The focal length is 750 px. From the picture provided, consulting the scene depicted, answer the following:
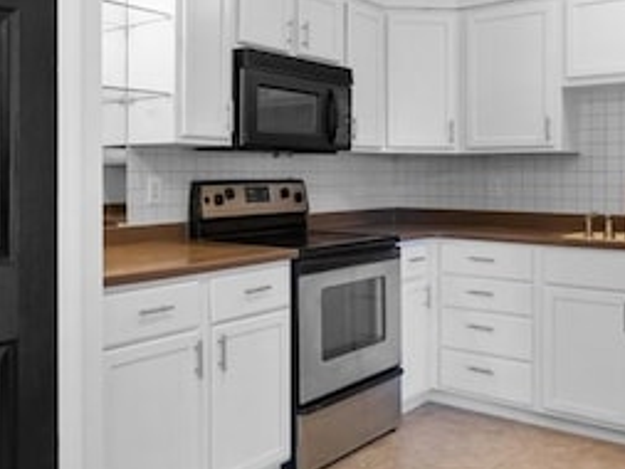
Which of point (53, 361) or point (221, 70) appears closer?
point (53, 361)

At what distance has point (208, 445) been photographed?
259 centimetres

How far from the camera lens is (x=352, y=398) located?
3.22 meters

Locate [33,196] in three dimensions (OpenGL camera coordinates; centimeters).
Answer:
(-68, 10, -181)

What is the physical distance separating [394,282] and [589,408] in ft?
3.38

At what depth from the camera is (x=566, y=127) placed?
12.6 ft

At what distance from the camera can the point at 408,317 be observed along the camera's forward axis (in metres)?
3.70

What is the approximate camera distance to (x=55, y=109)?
1.85 m

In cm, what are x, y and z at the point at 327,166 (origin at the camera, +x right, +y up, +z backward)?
(8, 38, -411)

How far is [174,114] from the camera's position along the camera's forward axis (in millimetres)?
2856

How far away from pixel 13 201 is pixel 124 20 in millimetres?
1420

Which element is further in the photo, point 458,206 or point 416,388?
point 458,206

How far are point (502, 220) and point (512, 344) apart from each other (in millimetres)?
907

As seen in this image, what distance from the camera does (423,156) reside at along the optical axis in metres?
4.59

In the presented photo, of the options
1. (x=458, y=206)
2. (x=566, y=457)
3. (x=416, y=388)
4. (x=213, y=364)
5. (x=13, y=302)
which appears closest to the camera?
(x=13, y=302)

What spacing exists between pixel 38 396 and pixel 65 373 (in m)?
0.08

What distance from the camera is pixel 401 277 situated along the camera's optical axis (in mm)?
3573

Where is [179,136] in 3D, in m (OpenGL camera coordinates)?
(-0.52, 0.38, -2.88)

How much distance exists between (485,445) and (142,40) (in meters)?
2.27

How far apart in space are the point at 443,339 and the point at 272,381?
130 cm

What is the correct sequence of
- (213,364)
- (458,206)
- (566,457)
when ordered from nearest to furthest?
(213,364) < (566,457) < (458,206)

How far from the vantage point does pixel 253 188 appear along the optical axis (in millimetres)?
3493

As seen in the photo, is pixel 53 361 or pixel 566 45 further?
pixel 566 45
